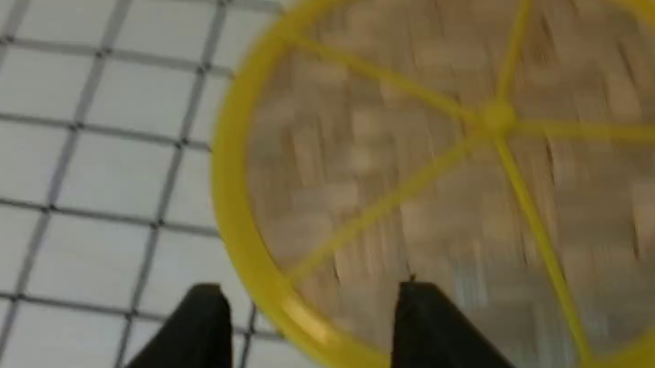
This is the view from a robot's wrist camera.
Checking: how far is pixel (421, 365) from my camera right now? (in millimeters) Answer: 99 mm
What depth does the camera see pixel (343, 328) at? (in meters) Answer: 0.297 m
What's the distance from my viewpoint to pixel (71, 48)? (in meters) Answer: 0.364 m
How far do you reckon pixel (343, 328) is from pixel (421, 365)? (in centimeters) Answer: 20.1 cm
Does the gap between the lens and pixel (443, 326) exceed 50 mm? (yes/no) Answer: yes
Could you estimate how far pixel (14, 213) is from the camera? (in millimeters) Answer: 334 mm
